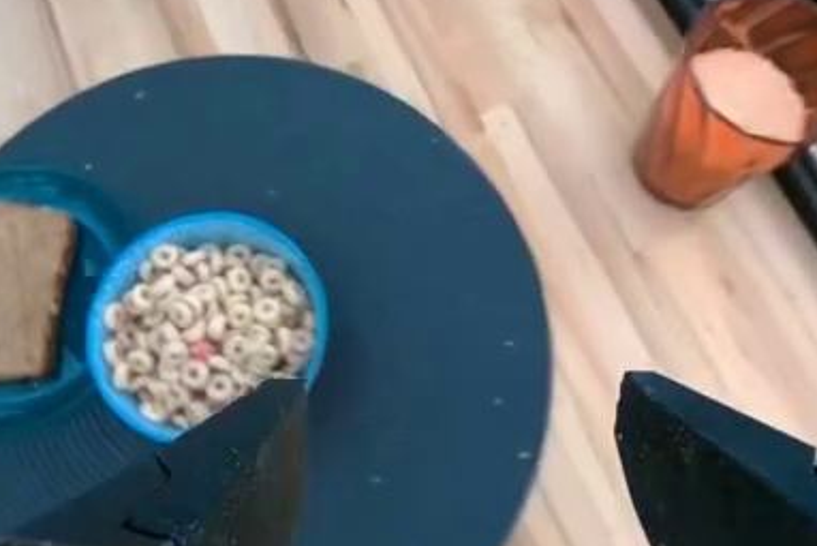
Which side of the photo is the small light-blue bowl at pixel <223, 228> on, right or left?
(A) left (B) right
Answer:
(A) left
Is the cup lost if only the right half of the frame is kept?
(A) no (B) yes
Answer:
(A) no
